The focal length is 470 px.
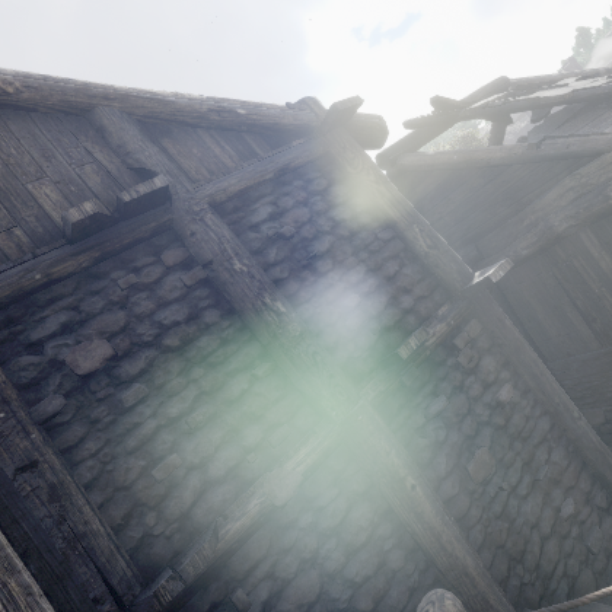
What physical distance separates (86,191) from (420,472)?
4.52 metres

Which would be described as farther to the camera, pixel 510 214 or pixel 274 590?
pixel 510 214

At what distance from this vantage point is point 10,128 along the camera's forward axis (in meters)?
4.91

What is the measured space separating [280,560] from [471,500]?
7.03ft

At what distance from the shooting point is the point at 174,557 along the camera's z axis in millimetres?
4243

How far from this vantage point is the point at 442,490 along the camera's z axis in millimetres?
5133

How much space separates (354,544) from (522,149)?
21.8 feet

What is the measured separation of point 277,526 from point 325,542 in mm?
485

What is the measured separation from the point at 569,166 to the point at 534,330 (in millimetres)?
3546

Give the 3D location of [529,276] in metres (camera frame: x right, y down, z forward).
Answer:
(4.46, -0.61, 8.85)

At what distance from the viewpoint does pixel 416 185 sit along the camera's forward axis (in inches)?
393

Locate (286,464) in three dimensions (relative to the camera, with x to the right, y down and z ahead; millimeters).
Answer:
(-154, 1454, 4686)

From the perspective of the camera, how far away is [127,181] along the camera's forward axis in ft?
16.8

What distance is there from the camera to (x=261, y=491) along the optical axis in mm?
4532

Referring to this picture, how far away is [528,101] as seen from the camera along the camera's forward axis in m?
7.63

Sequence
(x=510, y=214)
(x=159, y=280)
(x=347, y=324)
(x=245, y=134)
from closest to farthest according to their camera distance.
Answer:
(x=159, y=280) < (x=347, y=324) < (x=245, y=134) < (x=510, y=214)

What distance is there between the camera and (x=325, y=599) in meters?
4.51

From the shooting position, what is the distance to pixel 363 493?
4.87m

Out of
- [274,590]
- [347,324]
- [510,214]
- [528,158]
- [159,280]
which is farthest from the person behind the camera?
[510,214]

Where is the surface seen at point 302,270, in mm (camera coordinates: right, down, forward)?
(-21, -442, 5463)

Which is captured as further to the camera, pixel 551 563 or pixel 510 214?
pixel 510 214

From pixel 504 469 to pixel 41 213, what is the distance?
18.6 ft

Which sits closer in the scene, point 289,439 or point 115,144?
point 289,439
